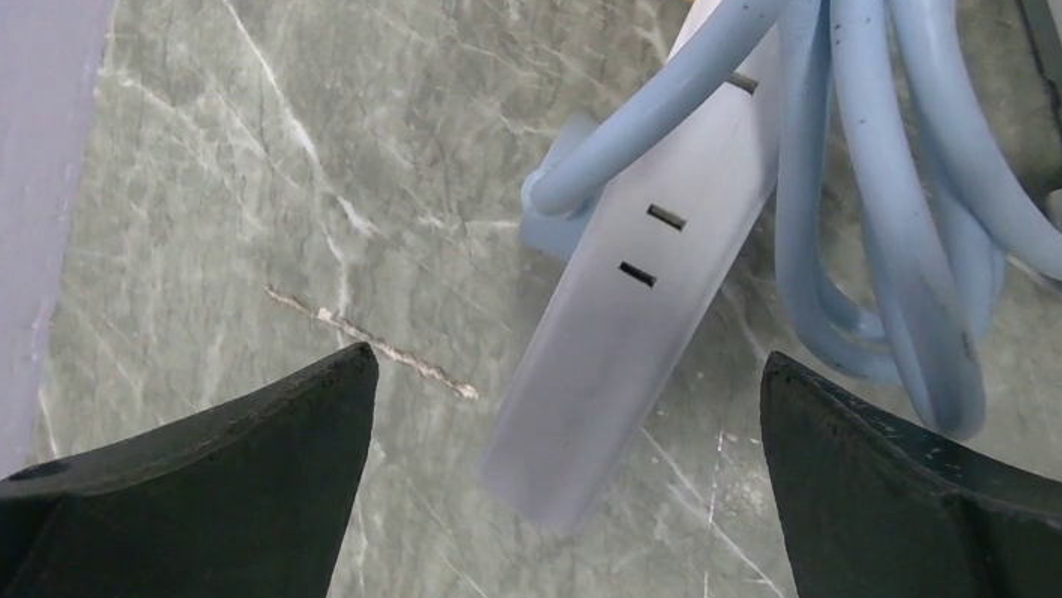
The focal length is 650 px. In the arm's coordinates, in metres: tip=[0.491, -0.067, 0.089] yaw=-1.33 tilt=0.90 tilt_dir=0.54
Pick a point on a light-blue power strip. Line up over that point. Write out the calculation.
Light-blue power strip: pixel (621, 328)
Spot straight below the gripper: (568, 362)
Offset right in the picture ≈ 0.016 m
Offset up in the picture ≈ 0.010 m
Picture right, in the arm's axes = (cos(yaw), sin(yaw)) = (cos(-1.33), sin(-1.33)) = (0.238, -0.971)
Picture up, in the arm's axes = (-sin(yaw), cos(yaw)) = (0.971, 0.238)
Move = offset right * picture right + offset up * picture up = 0.016 * (0.238, -0.971) + 0.010 * (0.971, 0.238) = (0.014, -0.013) m
Goal = tip + move = (0.491, -0.067) + (0.014, -0.013) = (0.505, -0.080) m
Length of the move = sqrt(0.014^2 + (-0.013)^2) = 0.019 m
Already lined up (within 0.02 m)? 0.019 < 0.02, so yes
